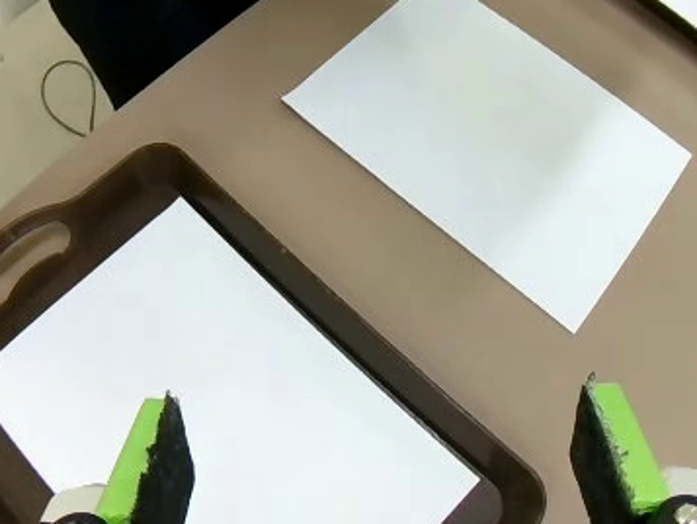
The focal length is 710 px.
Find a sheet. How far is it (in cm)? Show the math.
Position in the image: (473, 120)
Edge pixels: (364, 33), (633, 244)
Span in pixels = √((633 - 364)² + (244 - 33)²) = 342 px
Real span ≈ 29.0 cm
Depth = focal length × real span / span in pixels = 710 × 29.0 / 342 = 60.2 cm
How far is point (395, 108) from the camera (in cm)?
57.8
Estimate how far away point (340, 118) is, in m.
0.569
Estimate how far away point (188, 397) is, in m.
0.455
